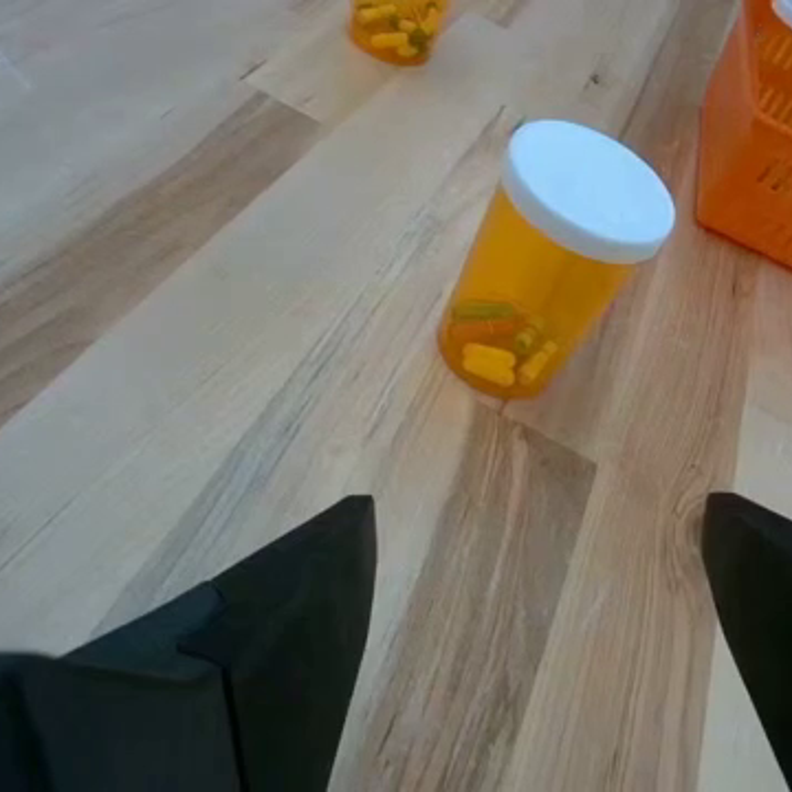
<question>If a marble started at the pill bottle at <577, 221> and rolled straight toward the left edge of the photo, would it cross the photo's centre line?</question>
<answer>yes</answer>
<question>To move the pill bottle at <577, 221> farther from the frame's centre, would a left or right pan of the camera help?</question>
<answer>left</answer>
